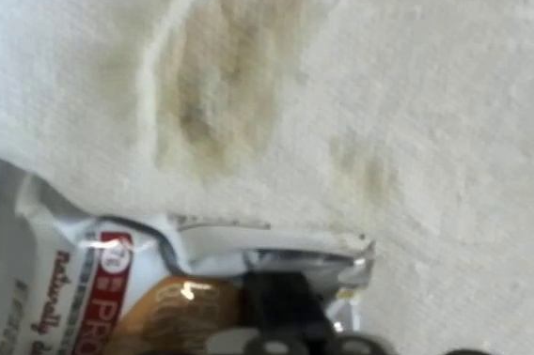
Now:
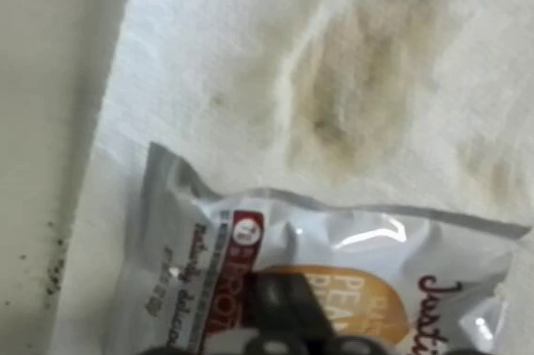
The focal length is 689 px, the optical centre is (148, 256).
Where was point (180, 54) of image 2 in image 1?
[25, 44]
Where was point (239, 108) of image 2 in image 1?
[97, 106]
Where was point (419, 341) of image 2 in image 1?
hidden
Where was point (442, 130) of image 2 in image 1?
[315, 126]
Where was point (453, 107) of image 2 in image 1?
[325, 102]
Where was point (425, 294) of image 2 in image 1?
hidden
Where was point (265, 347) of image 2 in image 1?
on the gripper
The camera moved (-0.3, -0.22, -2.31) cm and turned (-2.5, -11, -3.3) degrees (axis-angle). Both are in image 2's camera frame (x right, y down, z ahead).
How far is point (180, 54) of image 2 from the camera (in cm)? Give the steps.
Match in image 1: (25, 44)
Lens distortion: small
With the camera's turn undone = (25, 44) rotated by (2.5, 11, 3.3) degrees = (171, 11)
Shift in y = 11 - 54 = -43 px
Pixels from centre = 11 - 256 = -245 px
Depth = (focal length * move down - pixels from centre * move ahead) / shift = (689 * (-0.22) - (-245) * (-2.31)) / (-43) = (-151.58 - 565.95) / (-43) = -717.53 / (-43) = 16.7 cm
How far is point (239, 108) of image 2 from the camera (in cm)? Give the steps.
Match in image 1: (97, 106)
Lens distortion: small
With the camera's turn undone = (97, 106) rotated by (2.5, 11, 3.3) degrees = (240, 74)
Shift in y = 74 - 108 = -34 px
Pixels from centre = 74 - 256 = -182 px
Depth = (focal length * move down - pixels from centre * move ahead) / shift = (689 * (-0.22) - (-182) * (-2.31)) / (-34) = (-151.58 - 420.42) / (-34) = -572 / (-34) = 16.8 cm
